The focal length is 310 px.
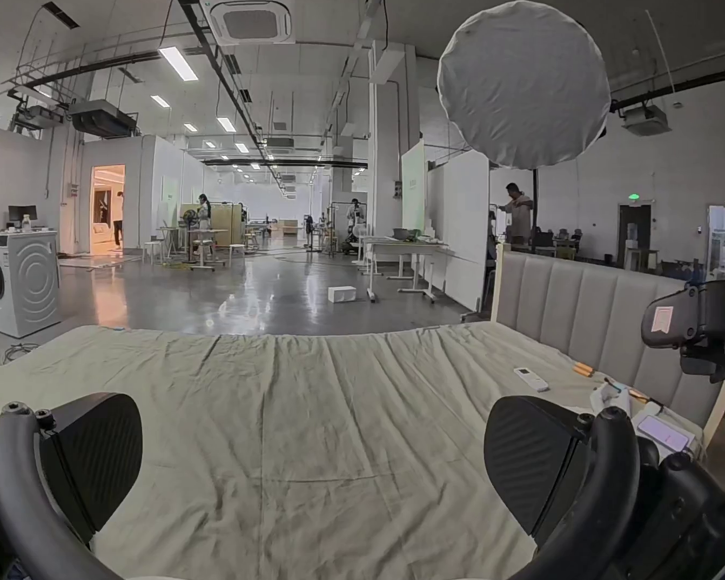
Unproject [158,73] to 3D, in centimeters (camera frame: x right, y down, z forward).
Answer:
(-471.3, -504.8, 483.6)

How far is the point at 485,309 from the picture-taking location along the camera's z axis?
328.0 centimetres

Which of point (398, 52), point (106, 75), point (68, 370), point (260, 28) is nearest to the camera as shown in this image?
point (68, 370)

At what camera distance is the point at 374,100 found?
5834mm

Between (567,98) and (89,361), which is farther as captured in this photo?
(567,98)

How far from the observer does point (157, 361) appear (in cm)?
85.1

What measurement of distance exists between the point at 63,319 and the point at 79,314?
25.3 cm

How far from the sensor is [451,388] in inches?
34.61

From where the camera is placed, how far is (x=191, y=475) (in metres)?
0.45

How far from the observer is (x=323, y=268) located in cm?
582.6

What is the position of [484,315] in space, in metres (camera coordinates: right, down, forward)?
(1.307, 0.291, 3.157)

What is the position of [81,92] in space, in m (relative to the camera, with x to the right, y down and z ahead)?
(-6.364, -4.391, 3.894)

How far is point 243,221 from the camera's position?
268.05 inches

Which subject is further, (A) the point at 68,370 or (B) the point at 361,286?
(B) the point at 361,286

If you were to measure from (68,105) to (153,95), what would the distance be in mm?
2271

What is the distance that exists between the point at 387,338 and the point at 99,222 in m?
7.78

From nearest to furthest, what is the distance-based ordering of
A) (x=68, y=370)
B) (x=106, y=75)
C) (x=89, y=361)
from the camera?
(x=68, y=370) → (x=89, y=361) → (x=106, y=75)

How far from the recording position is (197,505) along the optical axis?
388mm

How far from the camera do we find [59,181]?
4.24m

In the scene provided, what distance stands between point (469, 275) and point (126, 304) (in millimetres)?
3905

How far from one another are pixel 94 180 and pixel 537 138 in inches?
331.09

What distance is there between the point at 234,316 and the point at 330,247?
475.5 cm

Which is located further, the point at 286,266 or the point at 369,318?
the point at 286,266
